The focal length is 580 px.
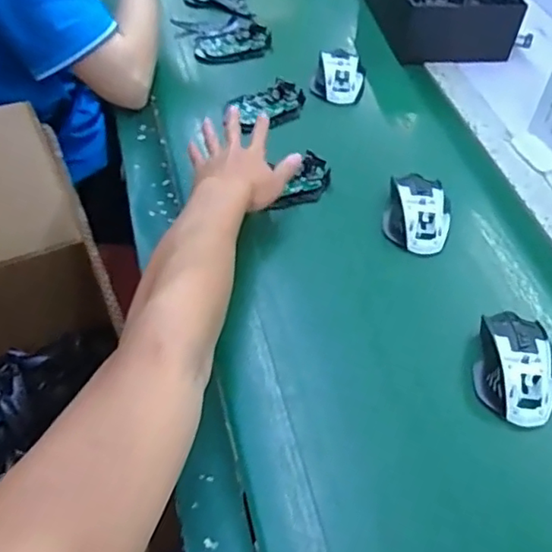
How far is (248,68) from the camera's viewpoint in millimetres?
850

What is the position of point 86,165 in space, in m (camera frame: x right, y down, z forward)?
(-0.289, -0.168, 0.923)

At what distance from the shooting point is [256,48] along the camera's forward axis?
88.0 cm

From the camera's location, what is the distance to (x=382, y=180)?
70.1cm

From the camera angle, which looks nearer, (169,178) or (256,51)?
(169,178)

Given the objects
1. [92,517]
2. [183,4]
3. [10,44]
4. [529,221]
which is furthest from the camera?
[183,4]

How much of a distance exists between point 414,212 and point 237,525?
0.371 m

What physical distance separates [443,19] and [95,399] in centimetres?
77.9

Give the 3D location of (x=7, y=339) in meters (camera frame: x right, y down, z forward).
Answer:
(-0.398, 0.095, 0.883)

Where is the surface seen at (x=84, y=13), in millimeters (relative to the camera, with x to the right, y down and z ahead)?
(-218, -300, 702)

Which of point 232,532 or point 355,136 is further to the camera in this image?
point 355,136

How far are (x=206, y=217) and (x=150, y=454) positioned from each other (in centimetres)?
21.4

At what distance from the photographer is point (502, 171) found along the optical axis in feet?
2.358

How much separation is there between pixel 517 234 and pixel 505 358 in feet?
0.657

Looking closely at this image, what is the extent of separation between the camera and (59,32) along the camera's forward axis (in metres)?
0.698

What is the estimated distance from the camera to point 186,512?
1.455 ft

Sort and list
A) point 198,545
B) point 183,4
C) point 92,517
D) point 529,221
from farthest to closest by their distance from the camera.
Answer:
point 183,4 → point 529,221 → point 198,545 → point 92,517

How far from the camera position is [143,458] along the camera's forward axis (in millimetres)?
311

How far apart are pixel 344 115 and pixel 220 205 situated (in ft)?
1.177

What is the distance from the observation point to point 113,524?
0.914 feet

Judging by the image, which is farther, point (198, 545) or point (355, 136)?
point (355, 136)

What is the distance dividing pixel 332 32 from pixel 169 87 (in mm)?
274

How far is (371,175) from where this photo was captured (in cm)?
70.7
